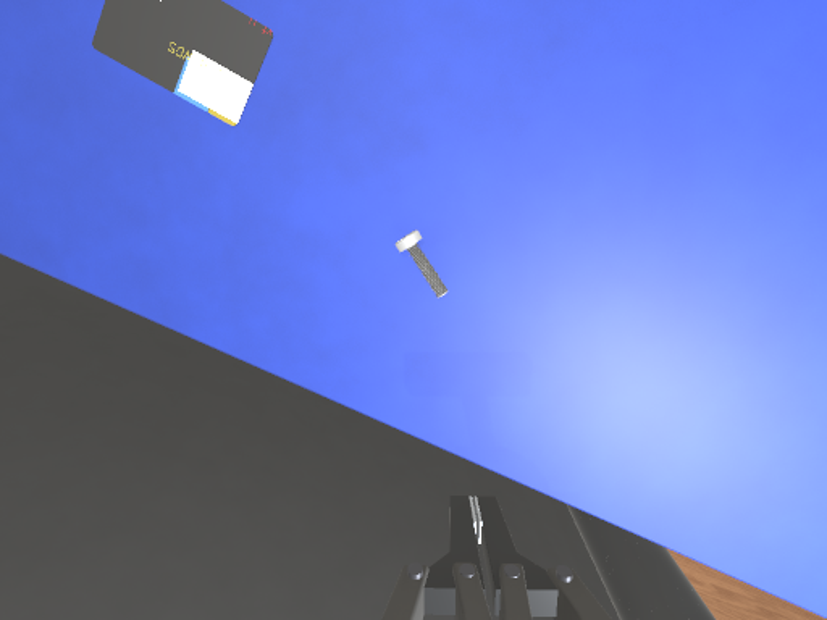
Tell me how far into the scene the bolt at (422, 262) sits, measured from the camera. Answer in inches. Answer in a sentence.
The bolt at (422, 262) has a depth from the camera of 9.4 inches.

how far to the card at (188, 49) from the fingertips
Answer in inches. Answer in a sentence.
The straight-line distance between the gripper tips and the card at (188, 49) is 10.5 inches.

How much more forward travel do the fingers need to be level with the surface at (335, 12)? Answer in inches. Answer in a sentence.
Along where the gripper points, the separation between its tips and the surface at (335, 12) is 4.0 inches.

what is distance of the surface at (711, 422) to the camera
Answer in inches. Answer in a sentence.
The surface at (711, 422) is at a depth of 10.6 inches.

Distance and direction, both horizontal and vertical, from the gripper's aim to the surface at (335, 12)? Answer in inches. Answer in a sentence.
Aiming the tool tip at the surface at (335, 12) without moving forward requires 2.6 inches to the left and 8.5 inches up.

